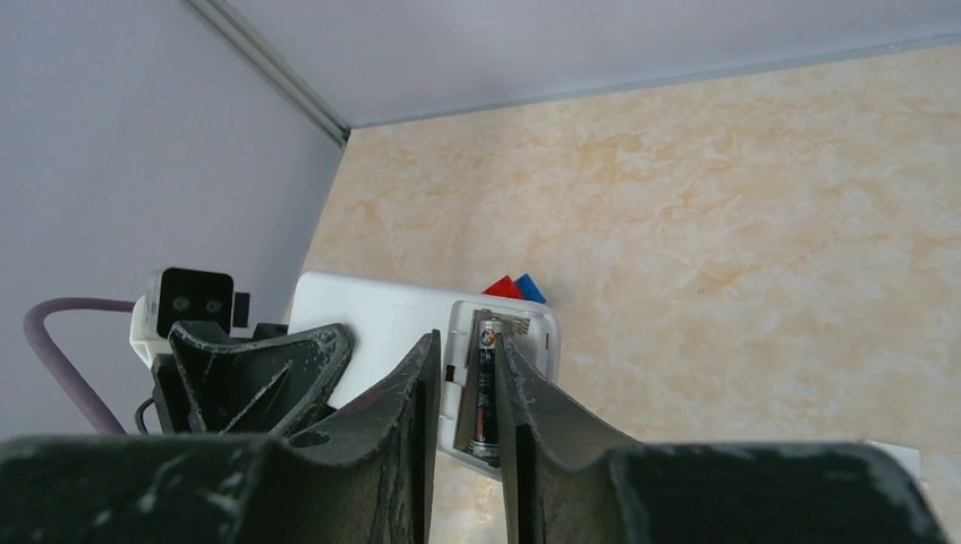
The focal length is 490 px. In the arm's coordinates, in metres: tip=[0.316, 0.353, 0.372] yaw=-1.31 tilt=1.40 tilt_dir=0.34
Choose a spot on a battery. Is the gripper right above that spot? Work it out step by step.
Battery: pixel (485, 447)
Spot straight below the gripper: (471, 345)
Error right in the image ~ 0.001 m
Error up in the image ~ -0.028 m
Image right, in the arm's axes = (cos(yaw), sin(yaw)) = (cos(-1.31), sin(-1.31)) = (0.258, -0.966)
Image up, in the arm's axes = (-sin(yaw), cos(yaw)) = (0.966, 0.258)
Move = error right * image right + error up * image up = 0.001 * (0.258, -0.966) + (-0.028) * (0.966, 0.258) = (-0.027, -0.008) m
New position = tip + move = (0.316, 0.353) + (-0.027, -0.008) = (0.289, 0.345) m
Distance to move = sqrt((-0.027)**2 + (-0.008)**2) = 0.028 m
Lined up (within 0.02 m)? 0.028 >= 0.02, so no
